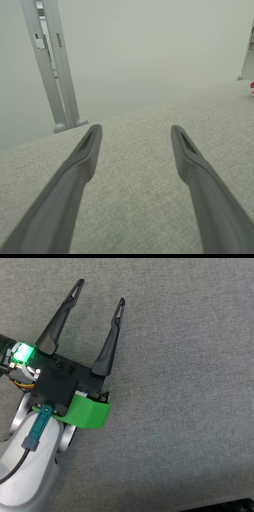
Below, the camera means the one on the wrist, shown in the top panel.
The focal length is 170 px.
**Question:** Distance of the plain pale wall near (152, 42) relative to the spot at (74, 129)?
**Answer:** ~0.473 m.

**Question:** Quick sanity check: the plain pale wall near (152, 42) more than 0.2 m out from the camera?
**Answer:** Yep.

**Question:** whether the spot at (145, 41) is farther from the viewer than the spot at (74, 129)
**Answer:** Yep.

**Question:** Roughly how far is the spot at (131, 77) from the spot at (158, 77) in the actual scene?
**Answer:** ~0.127 m.

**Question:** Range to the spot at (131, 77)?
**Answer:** ~0.613 m.

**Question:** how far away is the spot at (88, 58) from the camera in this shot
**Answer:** ~0.519 m.

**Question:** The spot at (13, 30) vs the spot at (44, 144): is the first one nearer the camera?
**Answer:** Nope.

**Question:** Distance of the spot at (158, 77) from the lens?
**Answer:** ~0.675 m.

